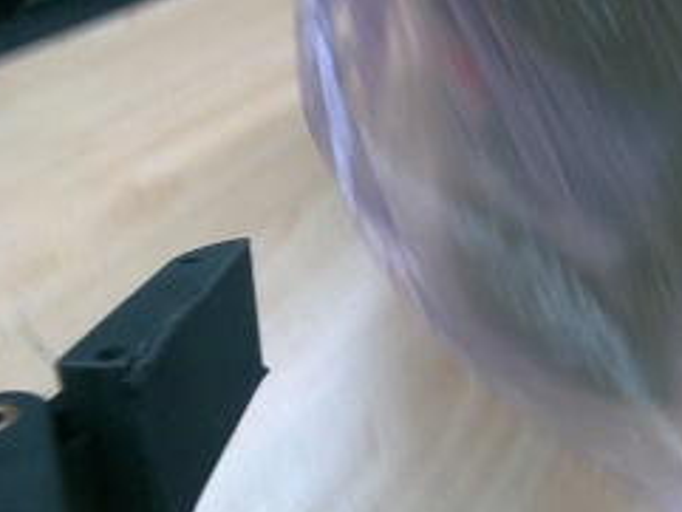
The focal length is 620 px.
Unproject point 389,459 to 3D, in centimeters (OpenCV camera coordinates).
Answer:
(1.6, 6.6, 19.8)

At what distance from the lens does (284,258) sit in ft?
0.876

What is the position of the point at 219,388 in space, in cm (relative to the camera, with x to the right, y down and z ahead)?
(-1.6, 1.8, 8.6)

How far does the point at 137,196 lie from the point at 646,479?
249 mm

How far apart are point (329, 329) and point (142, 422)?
0.558 ft

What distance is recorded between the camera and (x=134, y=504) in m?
0.072

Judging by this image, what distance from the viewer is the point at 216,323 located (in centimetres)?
8.5

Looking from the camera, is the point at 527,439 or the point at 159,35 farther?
the point at 159,35

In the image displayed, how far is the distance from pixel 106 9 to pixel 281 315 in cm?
195.3

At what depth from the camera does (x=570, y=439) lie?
0.192 meters

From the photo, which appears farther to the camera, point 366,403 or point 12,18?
point 12,18

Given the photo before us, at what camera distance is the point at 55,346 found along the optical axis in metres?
0.250

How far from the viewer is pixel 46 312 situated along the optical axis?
0.263 m

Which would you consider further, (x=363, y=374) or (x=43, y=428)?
(x=363, y=374)

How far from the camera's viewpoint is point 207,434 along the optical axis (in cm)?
8.2

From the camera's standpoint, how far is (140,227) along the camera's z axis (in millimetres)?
292

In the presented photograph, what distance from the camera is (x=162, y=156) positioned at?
1.075 ft

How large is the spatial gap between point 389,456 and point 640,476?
81 millimetres

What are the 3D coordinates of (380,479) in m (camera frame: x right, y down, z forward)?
(0.013, 0.071, 0.193)

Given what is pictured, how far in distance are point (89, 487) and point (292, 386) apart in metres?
0.155

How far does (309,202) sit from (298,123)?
6.5 centimetres

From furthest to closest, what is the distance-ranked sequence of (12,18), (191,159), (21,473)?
(12,18), (191,159), (21,473)

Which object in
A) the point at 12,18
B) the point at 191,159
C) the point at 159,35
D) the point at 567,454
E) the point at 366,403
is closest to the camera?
the point at 567,454
